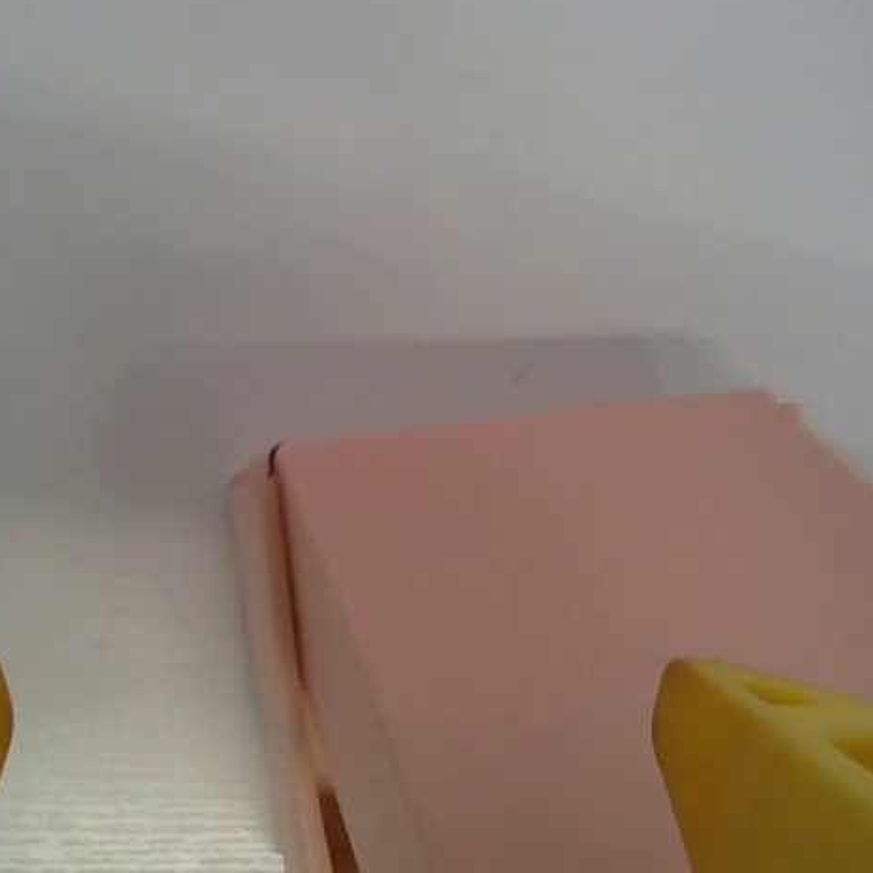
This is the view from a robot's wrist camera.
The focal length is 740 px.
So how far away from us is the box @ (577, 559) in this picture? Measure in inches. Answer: That's 6.3 inches.
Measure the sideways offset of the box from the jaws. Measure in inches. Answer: Probably 2.0 inches to the right.
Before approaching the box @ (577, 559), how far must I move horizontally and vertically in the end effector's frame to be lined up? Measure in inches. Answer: Move the gripper 2.0 inches to the right and 1.0 inches down.
